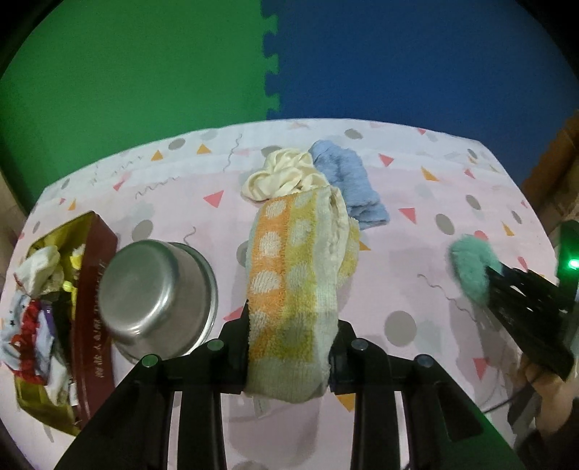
### is point (355,77) further away than 65cm from cam
Write 1 for yes and 0 for no.
0

### From the camera, how far is the upturned steel bowl? I need it in cm. Round it. Number only. Answer "n/a" if you can't see it.
14

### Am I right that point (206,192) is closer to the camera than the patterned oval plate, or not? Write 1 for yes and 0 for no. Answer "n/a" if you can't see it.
n/a

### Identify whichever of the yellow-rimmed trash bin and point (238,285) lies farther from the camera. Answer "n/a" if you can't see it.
n/a

### how far apart point (147,281) and point (153,192)
I need it in cm. Round it. Number only.
16

